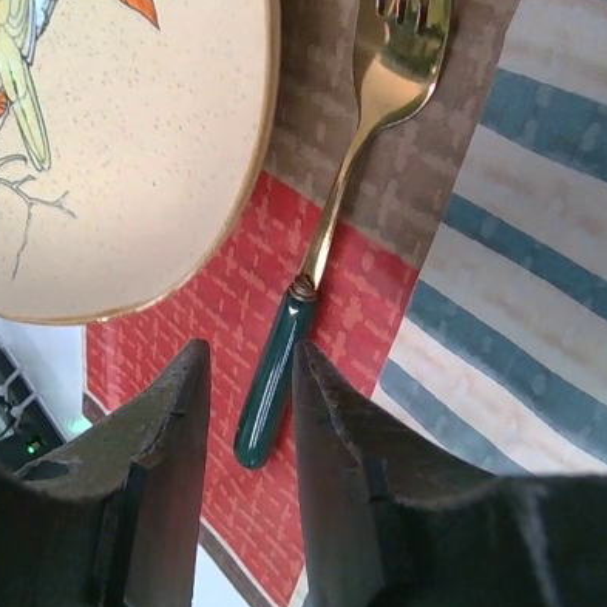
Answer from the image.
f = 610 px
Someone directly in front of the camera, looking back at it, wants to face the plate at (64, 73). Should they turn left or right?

Right.

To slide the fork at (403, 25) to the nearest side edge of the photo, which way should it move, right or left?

Right.

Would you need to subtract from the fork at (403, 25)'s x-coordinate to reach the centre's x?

Yes.

